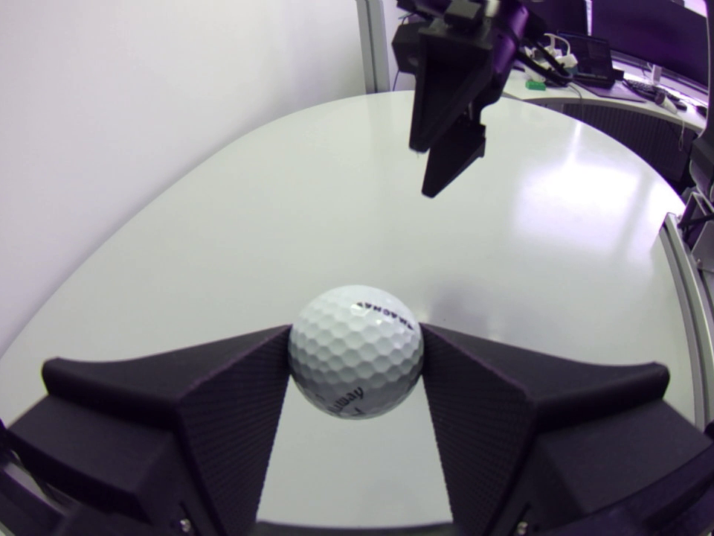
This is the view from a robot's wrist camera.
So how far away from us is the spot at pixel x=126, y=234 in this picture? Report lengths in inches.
19.4

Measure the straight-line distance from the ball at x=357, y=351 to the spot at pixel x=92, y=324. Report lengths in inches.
17.1

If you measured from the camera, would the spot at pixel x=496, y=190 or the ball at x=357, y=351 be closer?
ball at x=357, y=351

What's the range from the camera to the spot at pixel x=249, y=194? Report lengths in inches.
20.8

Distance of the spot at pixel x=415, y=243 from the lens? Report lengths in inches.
15.8

